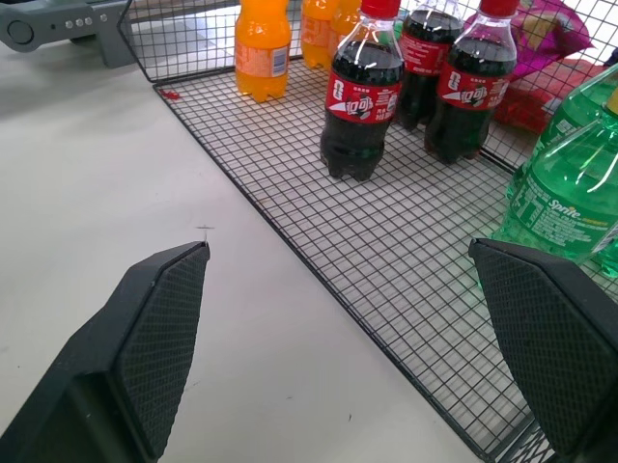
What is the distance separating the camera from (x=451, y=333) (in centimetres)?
26.1

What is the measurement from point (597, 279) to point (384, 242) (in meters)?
0.175

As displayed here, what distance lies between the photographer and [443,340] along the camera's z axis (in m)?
0.257

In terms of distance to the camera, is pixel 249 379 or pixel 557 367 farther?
pixel 249 379

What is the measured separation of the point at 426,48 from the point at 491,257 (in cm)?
33.6

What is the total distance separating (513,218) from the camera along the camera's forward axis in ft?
0.804

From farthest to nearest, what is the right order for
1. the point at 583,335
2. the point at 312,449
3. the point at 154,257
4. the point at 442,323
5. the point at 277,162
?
the point at 277,162 → the point at 442,323 → the point at 312,449 → the point at 154,257 → the point at 583,335

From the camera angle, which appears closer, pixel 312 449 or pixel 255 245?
pixel 312 449

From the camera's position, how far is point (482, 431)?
0.215 m

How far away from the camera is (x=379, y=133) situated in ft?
1.078

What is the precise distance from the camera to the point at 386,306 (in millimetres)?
271

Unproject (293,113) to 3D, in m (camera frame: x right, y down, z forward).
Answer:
(-0.014, -0.139, 0.447)

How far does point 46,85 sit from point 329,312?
1.393 ft

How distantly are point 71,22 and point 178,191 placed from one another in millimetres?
258

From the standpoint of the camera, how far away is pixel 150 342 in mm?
66

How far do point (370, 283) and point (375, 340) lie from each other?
48 mm

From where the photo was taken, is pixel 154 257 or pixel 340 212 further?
pixel 340 212

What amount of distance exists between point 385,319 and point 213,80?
38.0 cm

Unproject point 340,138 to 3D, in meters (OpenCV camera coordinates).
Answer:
(0.030, -0.080, 0.330)

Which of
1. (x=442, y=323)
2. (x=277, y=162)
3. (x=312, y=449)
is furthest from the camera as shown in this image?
(x=277, y=162)

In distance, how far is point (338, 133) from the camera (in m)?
0.328

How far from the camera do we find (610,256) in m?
0.298

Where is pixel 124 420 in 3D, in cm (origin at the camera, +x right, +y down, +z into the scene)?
(-2.9, 3.0, 6.0)
